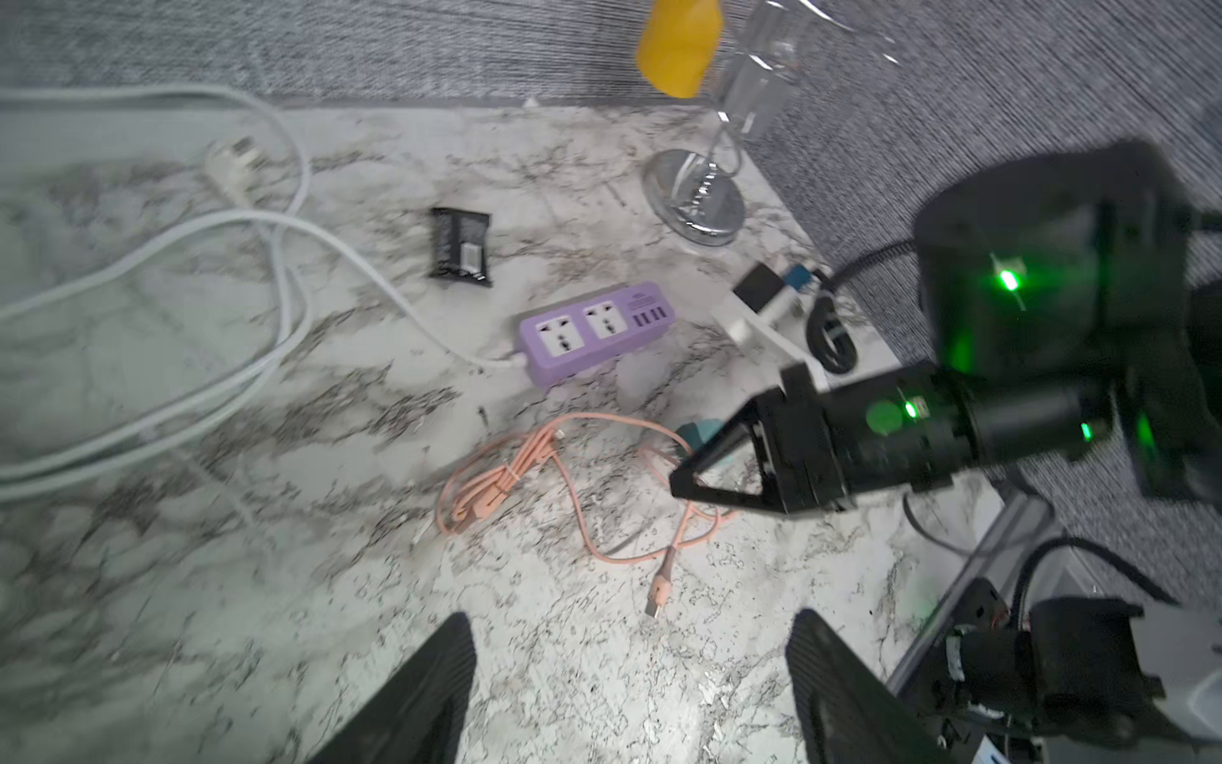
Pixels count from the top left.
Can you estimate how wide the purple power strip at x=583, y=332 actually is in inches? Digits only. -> 2.2
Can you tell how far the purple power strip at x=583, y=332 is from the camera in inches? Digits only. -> 14.9
